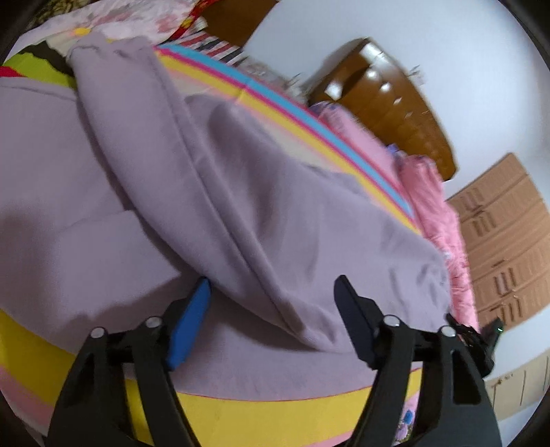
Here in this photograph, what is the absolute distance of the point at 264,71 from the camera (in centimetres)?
107.4

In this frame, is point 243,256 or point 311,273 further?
point 311,273

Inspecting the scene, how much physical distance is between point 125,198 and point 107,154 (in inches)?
1.55

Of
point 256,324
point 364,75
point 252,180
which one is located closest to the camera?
point 256,324

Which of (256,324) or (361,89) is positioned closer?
(256,324)

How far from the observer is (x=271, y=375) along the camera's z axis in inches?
4.89

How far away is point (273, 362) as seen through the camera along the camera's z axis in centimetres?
13.1

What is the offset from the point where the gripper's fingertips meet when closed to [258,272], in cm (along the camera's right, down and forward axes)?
(-0.9, -0.6, -0.3)

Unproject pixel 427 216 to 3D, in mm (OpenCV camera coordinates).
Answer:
(855, -56, 962)

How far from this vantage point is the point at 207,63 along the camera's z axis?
12.45 inches

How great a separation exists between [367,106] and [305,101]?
47.6cm

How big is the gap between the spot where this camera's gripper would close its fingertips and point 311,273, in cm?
5.4

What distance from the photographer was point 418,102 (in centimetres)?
119.9

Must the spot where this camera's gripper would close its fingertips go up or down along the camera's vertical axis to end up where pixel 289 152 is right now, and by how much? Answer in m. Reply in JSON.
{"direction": "up", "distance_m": 0.141}

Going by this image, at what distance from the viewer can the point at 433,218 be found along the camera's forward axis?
94.7 cm

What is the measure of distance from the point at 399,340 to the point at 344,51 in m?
1.663

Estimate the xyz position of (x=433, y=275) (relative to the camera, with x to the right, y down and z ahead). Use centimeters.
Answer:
(32.7, 10.2, 33.7)

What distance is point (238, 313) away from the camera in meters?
0.138

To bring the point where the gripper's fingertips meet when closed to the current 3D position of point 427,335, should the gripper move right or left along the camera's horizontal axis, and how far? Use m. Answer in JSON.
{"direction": "right", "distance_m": 0.067}

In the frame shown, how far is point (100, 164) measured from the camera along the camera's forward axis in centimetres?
11.8

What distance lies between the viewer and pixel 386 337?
0.065 meters

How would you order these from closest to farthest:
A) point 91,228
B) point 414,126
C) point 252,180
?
point 91,228 → point 252,180 → point 414,126

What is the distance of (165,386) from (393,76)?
176.2cm

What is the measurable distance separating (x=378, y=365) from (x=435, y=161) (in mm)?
2308

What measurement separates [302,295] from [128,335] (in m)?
0.130

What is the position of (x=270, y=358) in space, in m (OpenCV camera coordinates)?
(-0.002, 0.095, 0.132)

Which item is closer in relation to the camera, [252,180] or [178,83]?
[252,180]
